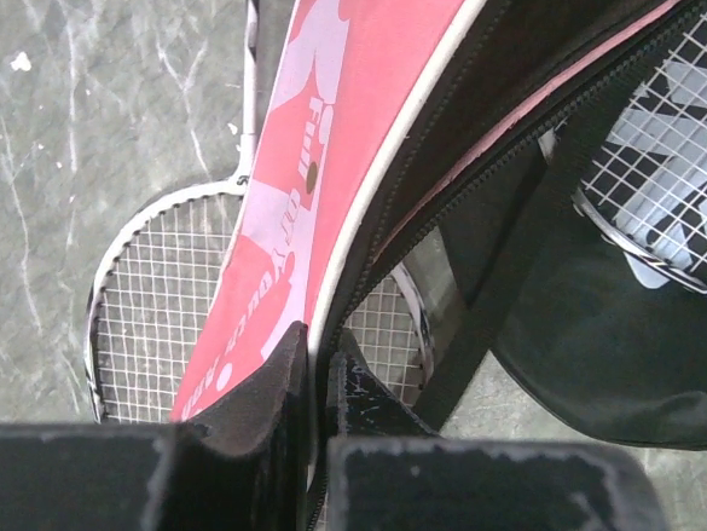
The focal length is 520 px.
The camera's distance to the point at column 364, row 392 comes out to 9 cm.
The camera's distance to the point at column 493, row 344 comes out to 25 cm.
The camera's distance to the point at column 134, row 116 comes out to 29 cm.
The camera's distance to the point at column 583, row 194 comes out to 24 cm.
The camera's distance to the point at column 32, row 44 comes out to 30 cm.
The camera's distance to the point at column 668, row 311 comes out to 24 cm.
